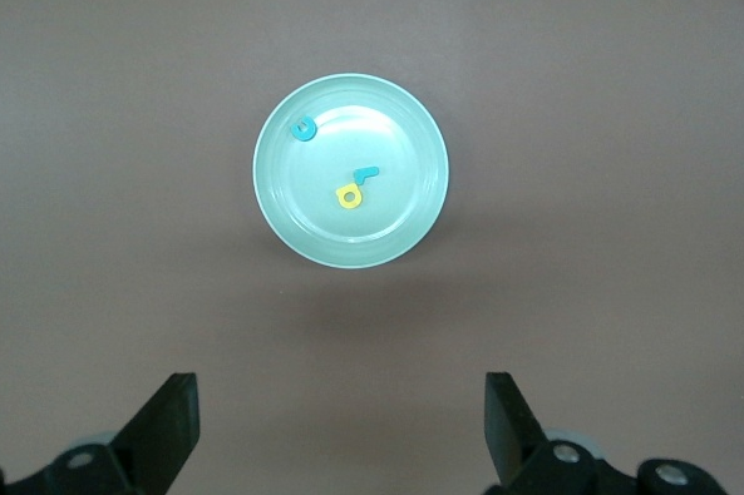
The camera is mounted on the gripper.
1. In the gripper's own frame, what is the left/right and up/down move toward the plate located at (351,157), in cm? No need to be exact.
left by 1 cm; up by 8 cm
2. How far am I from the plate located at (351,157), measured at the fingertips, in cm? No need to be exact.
36 cm
